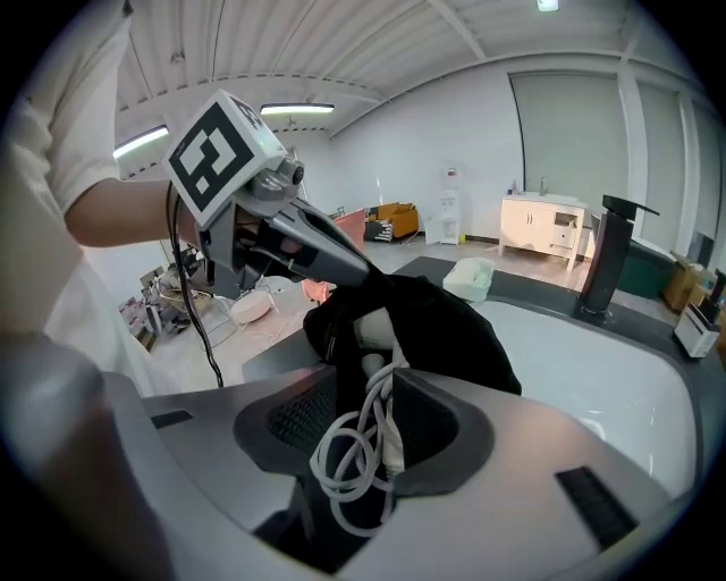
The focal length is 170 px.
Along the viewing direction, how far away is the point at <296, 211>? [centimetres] 13.8 cm
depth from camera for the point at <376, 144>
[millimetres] 3006 mm
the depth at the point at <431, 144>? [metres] 2.282 m
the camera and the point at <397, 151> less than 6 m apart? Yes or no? yes
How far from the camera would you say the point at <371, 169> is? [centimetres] 340.8 cm
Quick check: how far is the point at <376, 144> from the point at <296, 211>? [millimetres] 4036 mm
